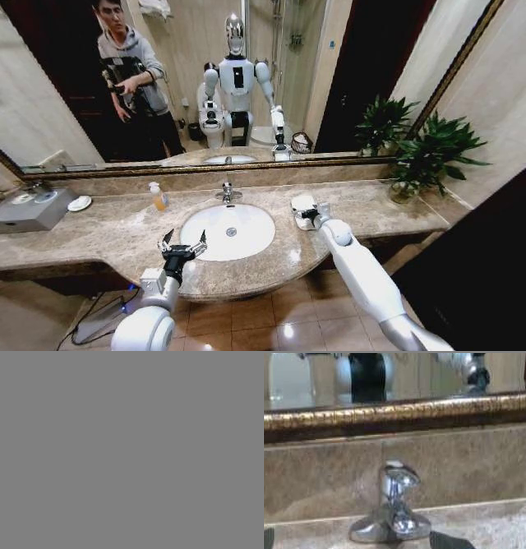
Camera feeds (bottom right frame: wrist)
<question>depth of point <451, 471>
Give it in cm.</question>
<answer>Somewhere near 58.7 cm.</answer>
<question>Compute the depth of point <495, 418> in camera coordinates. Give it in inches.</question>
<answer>22.8 in.</answer>
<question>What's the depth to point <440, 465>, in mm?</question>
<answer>Somewhere near 578 mm.</answer>
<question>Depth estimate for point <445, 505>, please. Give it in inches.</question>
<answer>It's about 24.0 in away.</answer>
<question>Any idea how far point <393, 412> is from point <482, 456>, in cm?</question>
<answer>It's about 17.1 cm.</answer>
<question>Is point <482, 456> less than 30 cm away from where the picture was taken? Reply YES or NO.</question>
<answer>NO</answer>
